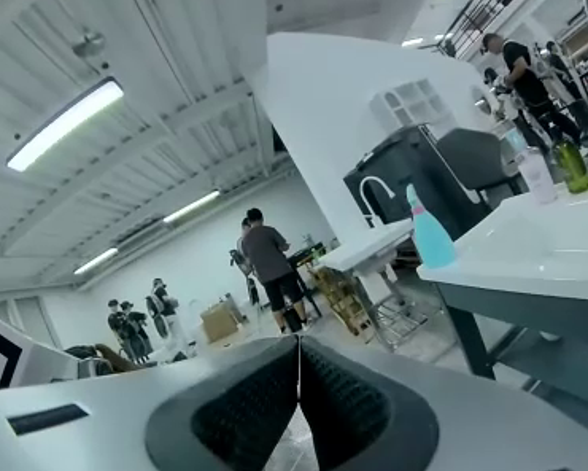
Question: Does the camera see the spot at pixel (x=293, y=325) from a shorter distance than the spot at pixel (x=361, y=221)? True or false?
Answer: False

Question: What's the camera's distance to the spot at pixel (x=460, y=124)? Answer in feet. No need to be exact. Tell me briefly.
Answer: Looks like 9 ft.

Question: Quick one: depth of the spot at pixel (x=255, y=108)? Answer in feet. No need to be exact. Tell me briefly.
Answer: Around 9 ft.

